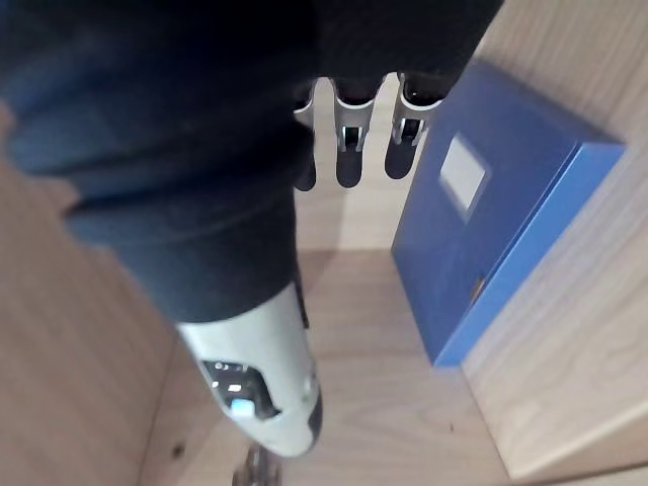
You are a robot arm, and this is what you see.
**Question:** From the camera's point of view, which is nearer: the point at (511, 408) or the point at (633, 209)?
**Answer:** point at (633, 209)

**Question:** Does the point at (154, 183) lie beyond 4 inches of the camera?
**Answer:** no

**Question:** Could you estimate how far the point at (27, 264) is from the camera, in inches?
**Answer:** 8.1

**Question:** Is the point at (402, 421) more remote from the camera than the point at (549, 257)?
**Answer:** yes

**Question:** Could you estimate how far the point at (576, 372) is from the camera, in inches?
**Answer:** 9.6

